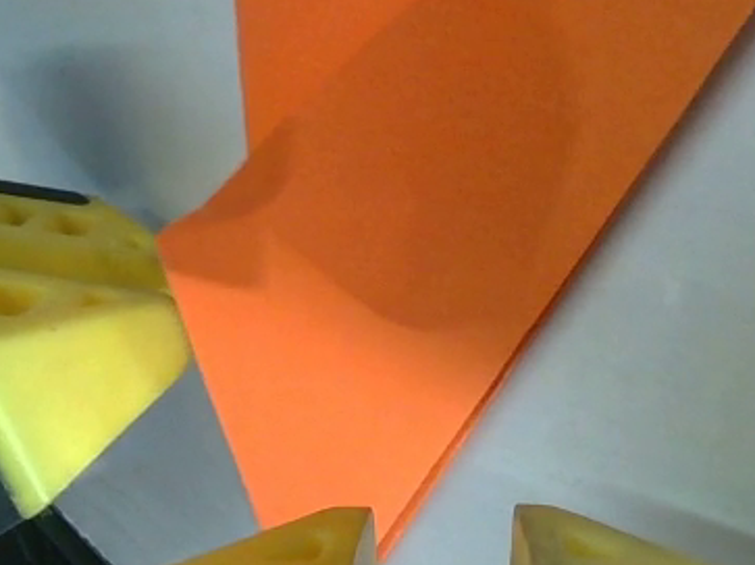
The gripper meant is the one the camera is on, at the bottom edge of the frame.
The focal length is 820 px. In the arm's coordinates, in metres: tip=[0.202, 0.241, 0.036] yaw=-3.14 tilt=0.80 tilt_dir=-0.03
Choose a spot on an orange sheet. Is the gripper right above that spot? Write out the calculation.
Orange sheet: at (458, 129)
Going straight down, the gripper lands at: (584, 446)
Error right in the image ≈ -0.021 m
Error up in the image ≈ 0.040 m
Image right, in the arm's axes = (cos(yaw), sin(yaw)) = (cos(-3.14), sin(-3.14)) = (-1.000, -0.002)
Image up, in the arm's axes = (-sin(yaw), cos(yaw)) = (0.002, -1.000)
Move = error right · image right + error up · image up = -0.021 · (-1.000, -0.002) + 0.040 · (0.002, -1.000) = (0.021, -0.040) m
Goal = tip + move = (0.202, 0.241) + (0.021, -0.040) = (0.223, 0.201) m
Length of the move = √(0.021² + (-0.040)²) = 0.045 m
Lined up (within 0.02 m)? 0.045 ≥ 0.02, so no
